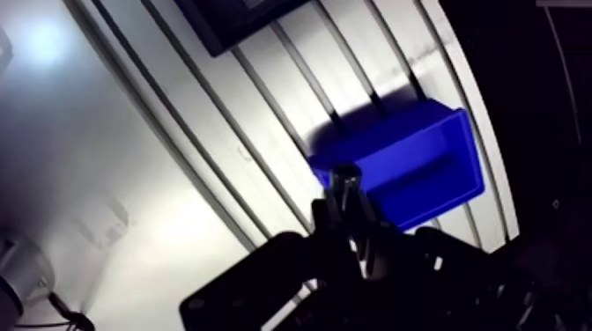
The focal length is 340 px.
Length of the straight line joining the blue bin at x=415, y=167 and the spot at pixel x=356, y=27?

Approximately 181 millimetres

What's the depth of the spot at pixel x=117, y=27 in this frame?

Approximately 338 millimetres

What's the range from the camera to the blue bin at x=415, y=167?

Approximately 393 millimetres

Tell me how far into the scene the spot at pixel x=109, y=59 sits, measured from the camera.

Approximately 345 millimetres

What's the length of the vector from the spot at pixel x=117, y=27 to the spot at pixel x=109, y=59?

Approximately 39 millimetres

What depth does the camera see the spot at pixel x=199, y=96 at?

Approximately 365 millimetres

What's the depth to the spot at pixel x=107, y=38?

Approximately 337 millimetres

